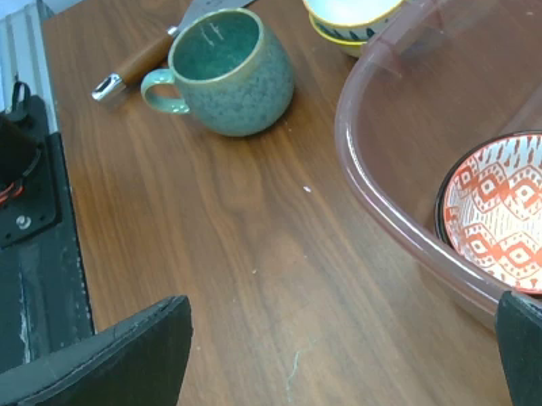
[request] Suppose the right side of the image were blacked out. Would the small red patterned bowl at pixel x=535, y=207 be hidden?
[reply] yes
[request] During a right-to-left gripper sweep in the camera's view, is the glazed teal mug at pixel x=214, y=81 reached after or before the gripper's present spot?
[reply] after
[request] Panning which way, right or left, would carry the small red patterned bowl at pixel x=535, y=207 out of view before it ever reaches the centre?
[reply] left
